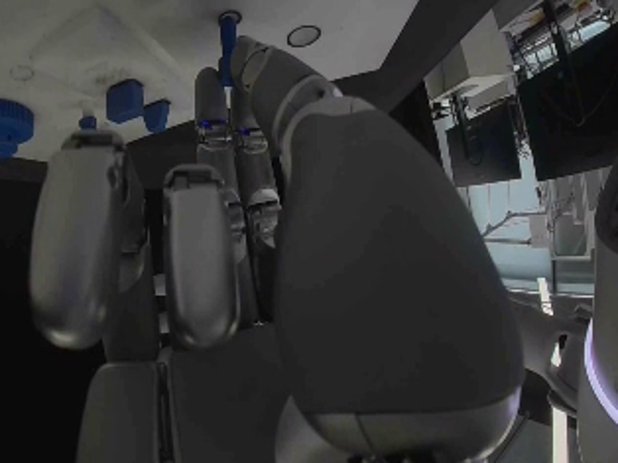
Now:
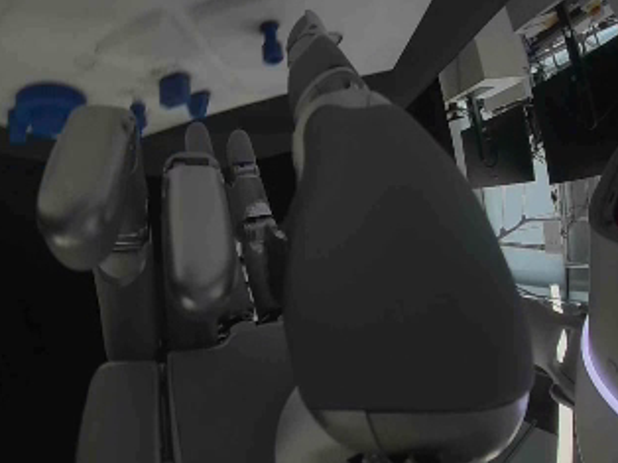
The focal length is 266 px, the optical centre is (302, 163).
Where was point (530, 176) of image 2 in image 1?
[516, 173]
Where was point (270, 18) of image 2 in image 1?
[230, 8]
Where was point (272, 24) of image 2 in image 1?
[232, 16]
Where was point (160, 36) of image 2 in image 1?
[100, 37]
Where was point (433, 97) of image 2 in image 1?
[418, 97]
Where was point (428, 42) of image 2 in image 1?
[418, 38]
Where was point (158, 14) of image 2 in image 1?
[92, 10]
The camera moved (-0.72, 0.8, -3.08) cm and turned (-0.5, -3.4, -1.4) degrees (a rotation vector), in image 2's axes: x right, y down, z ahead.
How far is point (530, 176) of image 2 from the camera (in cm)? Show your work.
Match in image 1: (516, 173)
Lens distortion: too large to triangulate
Depth ≈ 115.0 cm
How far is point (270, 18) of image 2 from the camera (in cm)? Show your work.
Match in image 1: (230, 8)
Lens distortion: too large to triangulate
Depth ≈ 14.9 cm
